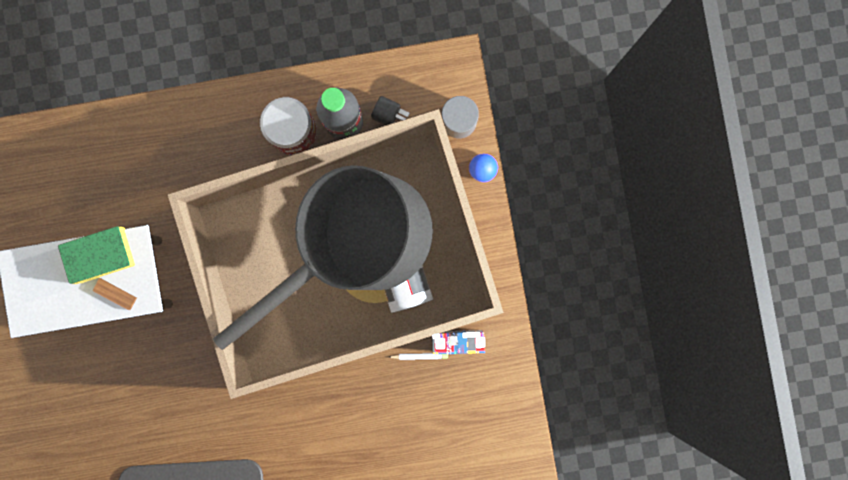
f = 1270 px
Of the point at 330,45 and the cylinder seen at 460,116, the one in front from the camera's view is the cylinder seen at 460,116.
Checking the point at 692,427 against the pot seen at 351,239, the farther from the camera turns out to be the point at 692,427.
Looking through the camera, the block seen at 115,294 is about 178 centimeters away.
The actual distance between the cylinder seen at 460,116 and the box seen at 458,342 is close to 33 centimeters.
